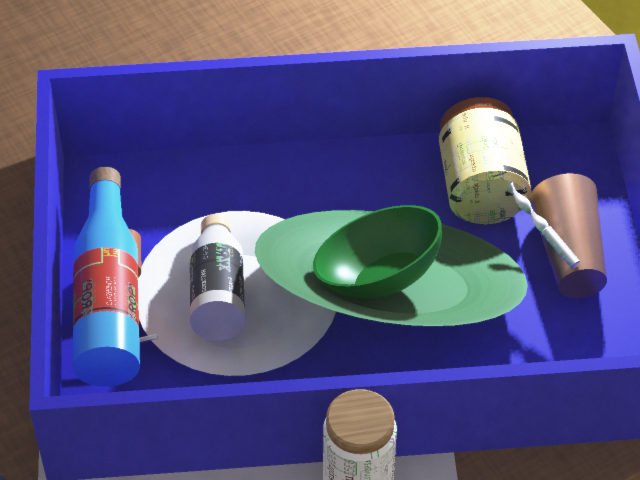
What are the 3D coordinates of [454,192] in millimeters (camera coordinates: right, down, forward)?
(132, -47, 1708)

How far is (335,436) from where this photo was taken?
145.0 centimetres

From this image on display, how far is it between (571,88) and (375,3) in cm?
27.8

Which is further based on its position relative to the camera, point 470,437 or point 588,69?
point 588,69

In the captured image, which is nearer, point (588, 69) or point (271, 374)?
point (271, 374)

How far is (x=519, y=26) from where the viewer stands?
6.336 ft

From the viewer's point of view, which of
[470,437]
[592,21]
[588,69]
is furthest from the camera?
[592,21]

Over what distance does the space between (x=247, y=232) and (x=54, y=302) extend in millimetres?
217

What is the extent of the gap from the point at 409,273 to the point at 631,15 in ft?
4.647

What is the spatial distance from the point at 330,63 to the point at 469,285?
0.881 feet

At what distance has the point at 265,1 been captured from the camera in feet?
6.418

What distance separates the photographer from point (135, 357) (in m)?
1.549

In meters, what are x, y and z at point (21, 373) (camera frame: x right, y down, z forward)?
(-0.283, 0.127, 1.646)

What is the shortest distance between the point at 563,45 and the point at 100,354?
0.568 meters

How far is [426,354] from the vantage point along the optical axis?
1.654m

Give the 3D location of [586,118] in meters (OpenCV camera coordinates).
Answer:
(0.281, -0.128, 1.831)

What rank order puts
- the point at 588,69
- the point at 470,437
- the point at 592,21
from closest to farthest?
the point at 470,437 → the point at 588,69 → the point at 592,21

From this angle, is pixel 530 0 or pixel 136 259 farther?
pixel 530 0

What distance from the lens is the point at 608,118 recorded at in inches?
72.21

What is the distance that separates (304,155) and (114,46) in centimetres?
26.6

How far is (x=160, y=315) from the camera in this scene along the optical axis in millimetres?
1667

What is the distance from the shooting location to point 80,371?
1.558 metres

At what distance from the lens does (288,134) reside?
181.2 cm
